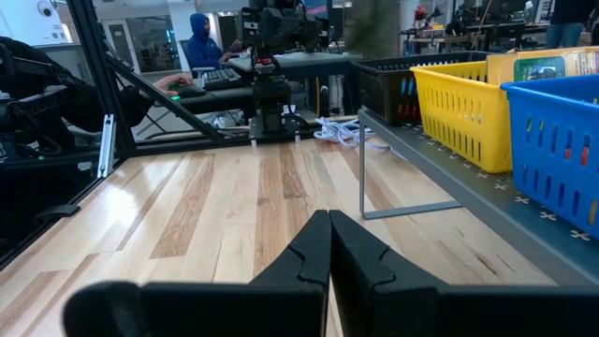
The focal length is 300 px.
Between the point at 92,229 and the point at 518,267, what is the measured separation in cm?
56.1

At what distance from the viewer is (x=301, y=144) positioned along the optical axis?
731 mm

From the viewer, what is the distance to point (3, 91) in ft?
2.295

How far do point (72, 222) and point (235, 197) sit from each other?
0.838 ft

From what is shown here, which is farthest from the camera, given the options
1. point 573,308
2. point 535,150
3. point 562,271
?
point 535,150

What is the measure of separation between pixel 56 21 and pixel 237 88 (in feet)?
5.196

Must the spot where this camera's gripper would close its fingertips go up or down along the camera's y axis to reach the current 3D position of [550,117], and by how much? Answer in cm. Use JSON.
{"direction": "up", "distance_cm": 4.1}

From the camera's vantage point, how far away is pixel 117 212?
1.621 ft

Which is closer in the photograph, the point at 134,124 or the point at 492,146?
the point at 492,146

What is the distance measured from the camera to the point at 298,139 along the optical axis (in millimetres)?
750

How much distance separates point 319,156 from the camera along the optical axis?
65.3cm

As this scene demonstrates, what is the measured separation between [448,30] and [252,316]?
5409 mm

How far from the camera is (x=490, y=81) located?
183 mm

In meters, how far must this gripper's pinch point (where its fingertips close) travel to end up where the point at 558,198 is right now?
0.116

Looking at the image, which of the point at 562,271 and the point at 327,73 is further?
the point at 327,73

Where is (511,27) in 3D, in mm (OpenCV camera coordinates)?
(2665, -1795, 3785)

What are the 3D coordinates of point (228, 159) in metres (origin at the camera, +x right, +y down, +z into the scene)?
(-0.159, -0.023, 0.675)

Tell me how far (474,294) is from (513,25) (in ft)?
16.131

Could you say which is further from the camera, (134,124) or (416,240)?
(134,124)

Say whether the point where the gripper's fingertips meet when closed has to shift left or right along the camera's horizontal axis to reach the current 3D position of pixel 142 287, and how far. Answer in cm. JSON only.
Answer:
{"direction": "left", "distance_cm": 2.8}

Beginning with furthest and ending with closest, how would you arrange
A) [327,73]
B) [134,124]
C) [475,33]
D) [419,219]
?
[475,33] → [327,73] → [134,124] → [419,219]

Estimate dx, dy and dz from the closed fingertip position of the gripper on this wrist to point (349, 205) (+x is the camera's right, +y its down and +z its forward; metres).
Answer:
(0.065, 0.036, 0.355)

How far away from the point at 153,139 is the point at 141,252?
486 mm

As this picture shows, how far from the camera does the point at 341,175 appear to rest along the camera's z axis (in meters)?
0.559

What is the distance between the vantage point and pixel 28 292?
0.341 meters

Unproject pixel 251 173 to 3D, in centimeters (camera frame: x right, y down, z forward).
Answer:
(-9.6, 0.7, 59.7)

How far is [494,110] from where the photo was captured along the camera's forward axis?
0.169 meters
